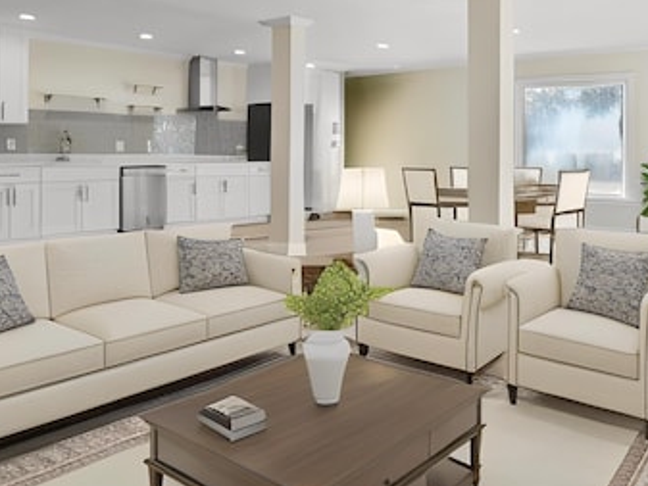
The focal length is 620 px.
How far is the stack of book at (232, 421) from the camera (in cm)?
195.8
